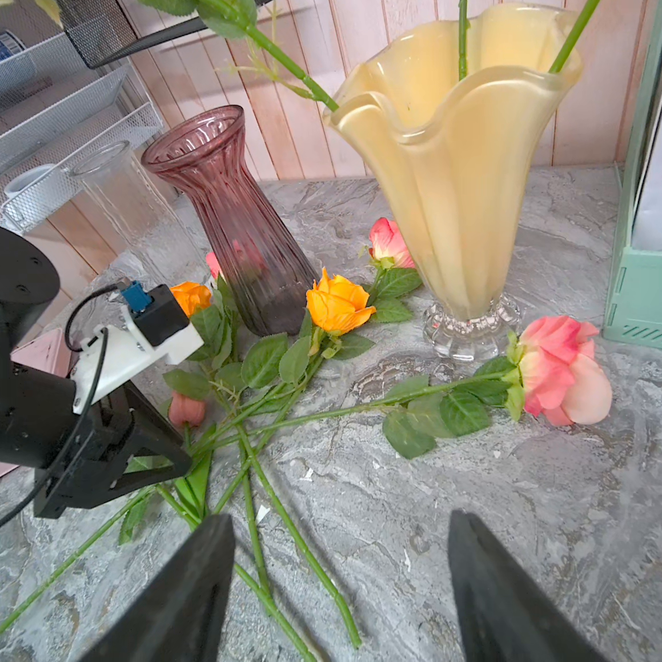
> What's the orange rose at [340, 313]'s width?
63 millimetres
